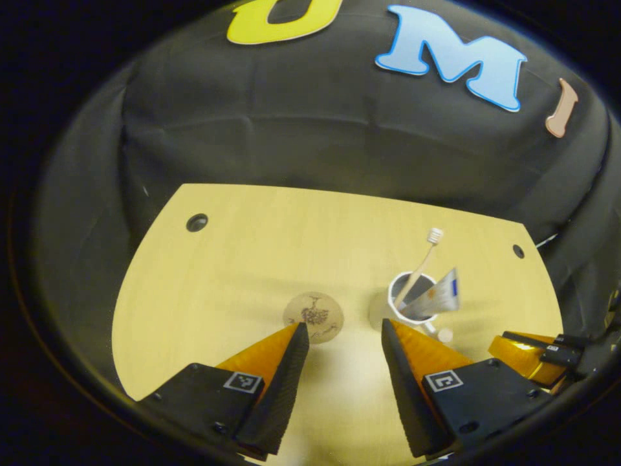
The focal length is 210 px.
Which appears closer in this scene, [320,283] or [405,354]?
[405,354]

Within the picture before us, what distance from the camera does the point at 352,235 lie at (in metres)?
0.386

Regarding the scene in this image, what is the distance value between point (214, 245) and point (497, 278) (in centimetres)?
63.8

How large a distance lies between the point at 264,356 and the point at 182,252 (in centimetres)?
35.3

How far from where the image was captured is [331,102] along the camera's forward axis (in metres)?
0.339

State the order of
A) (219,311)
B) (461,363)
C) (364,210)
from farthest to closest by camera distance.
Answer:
(364,210) > (219,311) > (461,363)

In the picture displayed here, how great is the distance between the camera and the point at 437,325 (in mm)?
265

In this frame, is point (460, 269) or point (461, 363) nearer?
point (461, 363)

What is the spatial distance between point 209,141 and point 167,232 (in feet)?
0.886

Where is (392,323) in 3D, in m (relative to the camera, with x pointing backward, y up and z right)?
(-0.129, -0.076, 0.058)

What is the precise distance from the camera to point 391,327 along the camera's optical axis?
0.123 m

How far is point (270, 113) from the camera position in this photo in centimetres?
37.4

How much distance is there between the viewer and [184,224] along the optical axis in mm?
408

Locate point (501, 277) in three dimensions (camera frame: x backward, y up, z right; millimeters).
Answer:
(-331, -125, 458)

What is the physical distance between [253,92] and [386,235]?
1.470 feet

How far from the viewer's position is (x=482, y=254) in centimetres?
37.6

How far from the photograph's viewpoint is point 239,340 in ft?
0.876

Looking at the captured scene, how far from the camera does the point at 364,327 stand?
276 millimetres

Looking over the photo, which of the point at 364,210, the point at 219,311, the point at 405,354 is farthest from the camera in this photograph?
the point at 364,210

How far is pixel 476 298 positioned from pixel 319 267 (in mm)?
326

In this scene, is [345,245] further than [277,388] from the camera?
Yes

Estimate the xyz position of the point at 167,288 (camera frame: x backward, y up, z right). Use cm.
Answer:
(-30.9, -11.5, -27.5)

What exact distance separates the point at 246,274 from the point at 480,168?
1.994 feet
